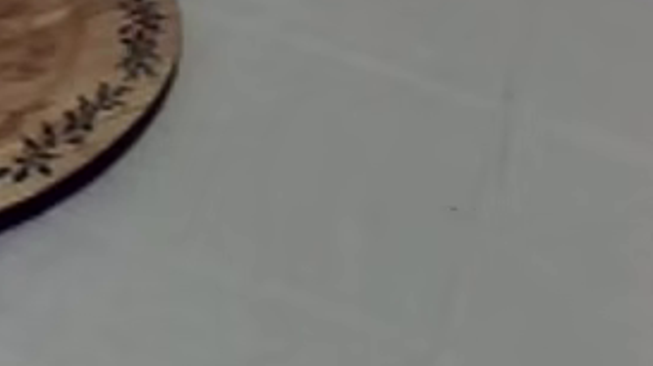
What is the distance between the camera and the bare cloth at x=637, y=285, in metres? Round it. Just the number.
0.38
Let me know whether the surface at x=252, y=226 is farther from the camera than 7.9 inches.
yep
